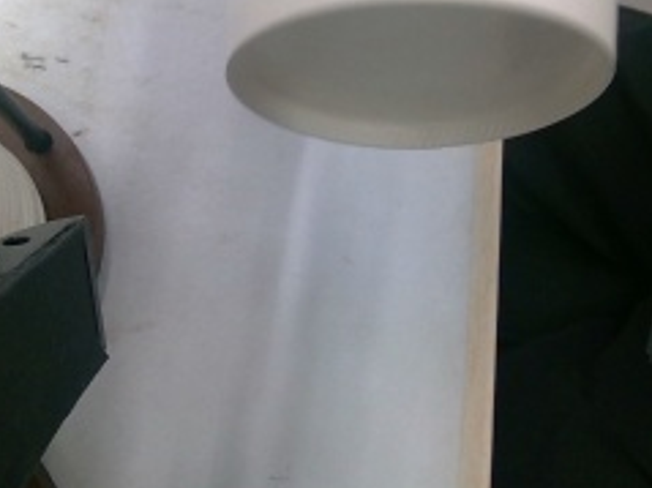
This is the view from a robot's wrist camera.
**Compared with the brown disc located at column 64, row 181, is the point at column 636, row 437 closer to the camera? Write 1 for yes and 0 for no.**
0

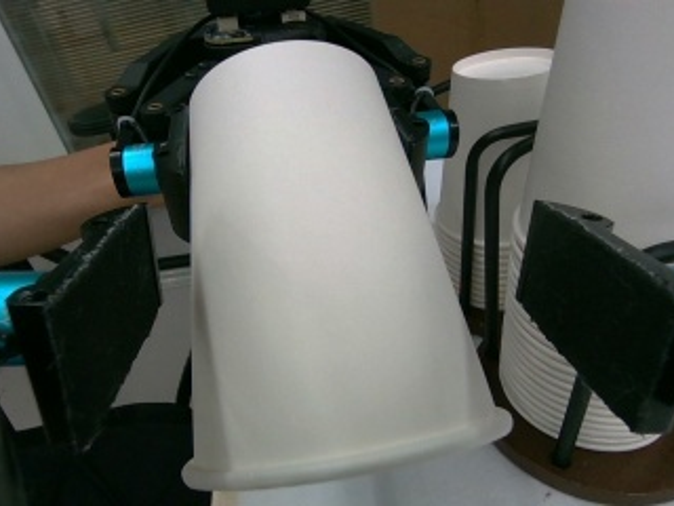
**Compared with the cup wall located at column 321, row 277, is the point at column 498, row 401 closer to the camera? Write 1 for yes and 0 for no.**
0

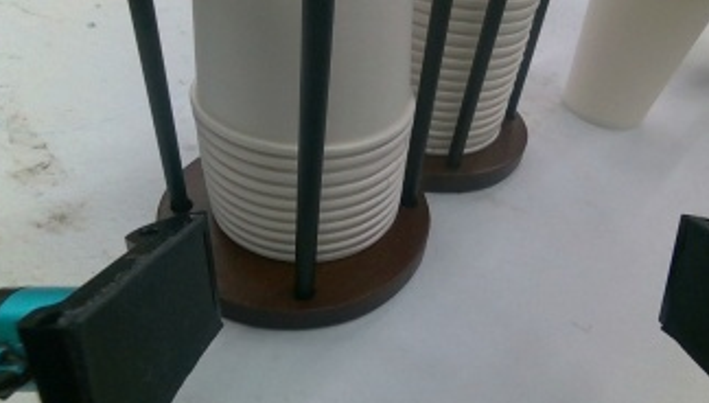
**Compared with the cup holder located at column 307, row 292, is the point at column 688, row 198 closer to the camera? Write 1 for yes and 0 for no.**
0

